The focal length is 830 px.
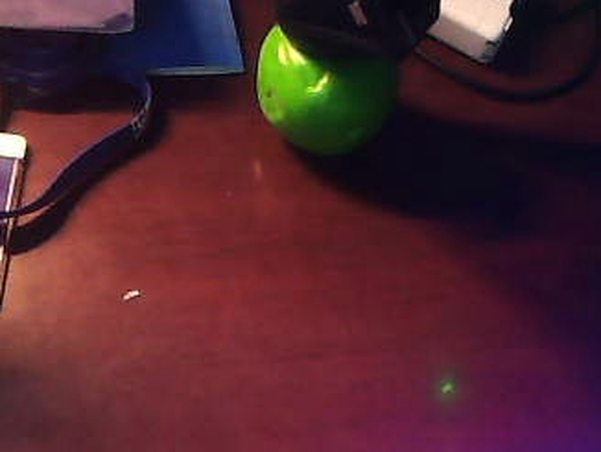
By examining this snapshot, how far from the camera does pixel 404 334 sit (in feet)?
1.49

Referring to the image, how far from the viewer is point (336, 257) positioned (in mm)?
476

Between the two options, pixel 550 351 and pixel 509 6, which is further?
pixel 509 6

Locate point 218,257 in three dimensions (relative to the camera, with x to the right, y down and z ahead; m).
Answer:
(-0.044, 0.017, 0.469)

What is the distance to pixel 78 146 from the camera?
496 mm

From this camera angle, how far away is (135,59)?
0.52 metres

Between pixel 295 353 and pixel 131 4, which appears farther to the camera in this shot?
pixel 131 4

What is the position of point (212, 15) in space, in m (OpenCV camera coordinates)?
(-0.053, -0.130, 0.549)

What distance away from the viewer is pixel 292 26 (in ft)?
1.41

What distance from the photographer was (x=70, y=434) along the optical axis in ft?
1.35

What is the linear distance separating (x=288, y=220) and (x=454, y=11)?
185 mm

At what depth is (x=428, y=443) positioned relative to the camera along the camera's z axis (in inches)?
16.67

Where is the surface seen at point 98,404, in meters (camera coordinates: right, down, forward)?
(-0.097, 0.087, 0.420)

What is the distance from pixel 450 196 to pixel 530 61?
0.13 m

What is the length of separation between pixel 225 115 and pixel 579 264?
231 millimetres

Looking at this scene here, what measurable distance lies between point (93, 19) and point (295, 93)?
12.5 centimetres

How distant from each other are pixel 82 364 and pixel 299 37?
0.644 feet

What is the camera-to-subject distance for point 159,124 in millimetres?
511

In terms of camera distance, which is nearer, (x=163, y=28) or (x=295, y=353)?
(x=295, y=353)

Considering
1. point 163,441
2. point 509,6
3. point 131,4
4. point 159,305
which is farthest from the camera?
point 509,6

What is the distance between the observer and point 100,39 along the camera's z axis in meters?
0.52

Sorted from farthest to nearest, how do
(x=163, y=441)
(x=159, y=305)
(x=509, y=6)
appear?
(x=509, y=6) > (x=159, y=305) > (x=163, y=441)

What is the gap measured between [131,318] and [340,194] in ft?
0.45
